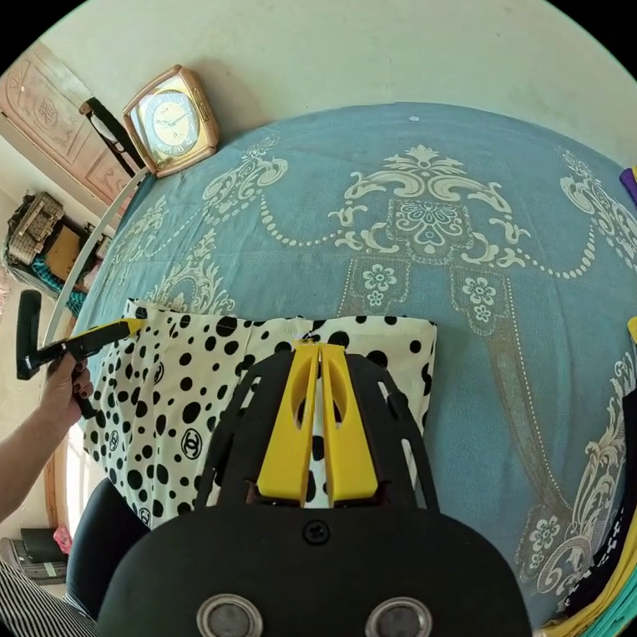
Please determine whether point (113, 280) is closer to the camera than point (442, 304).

No

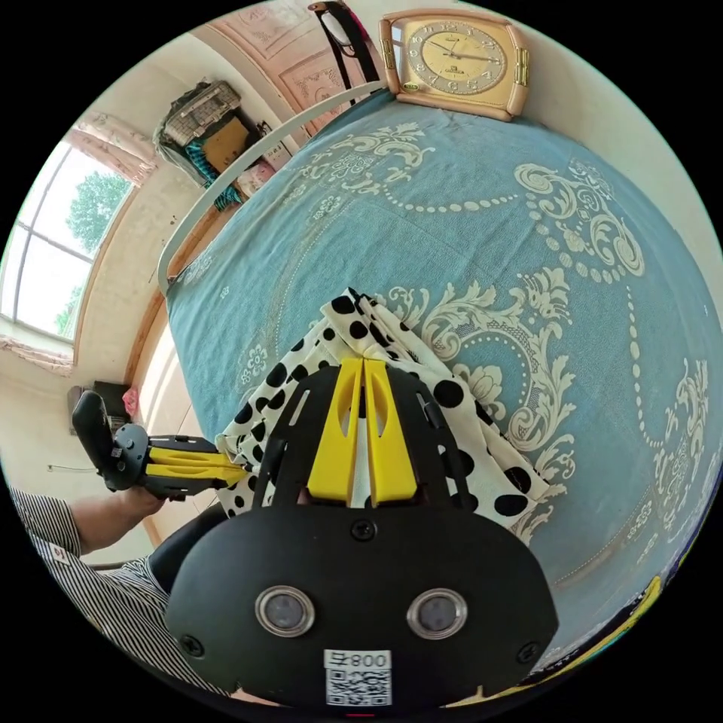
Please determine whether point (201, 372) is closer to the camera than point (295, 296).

No

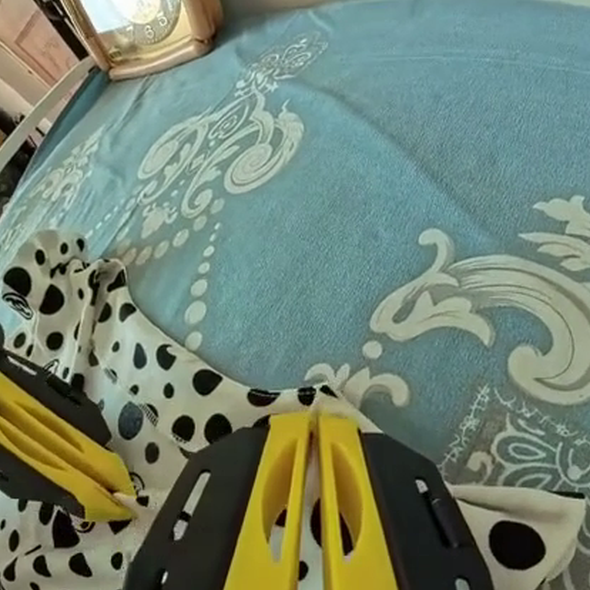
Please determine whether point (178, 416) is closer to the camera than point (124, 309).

Yes

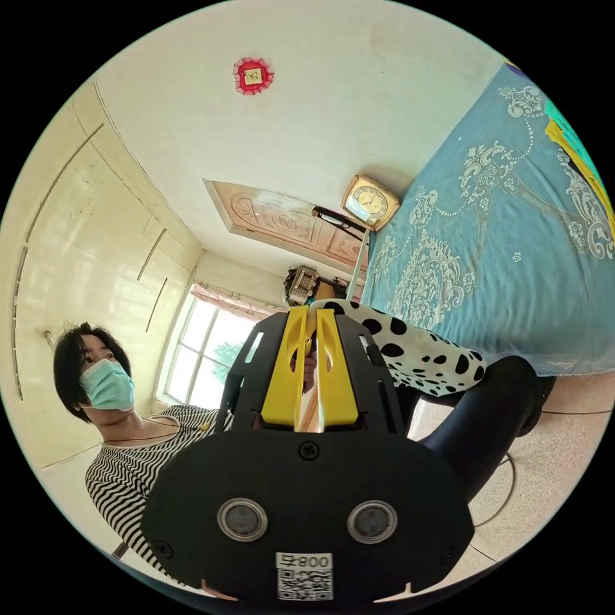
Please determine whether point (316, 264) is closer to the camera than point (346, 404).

No

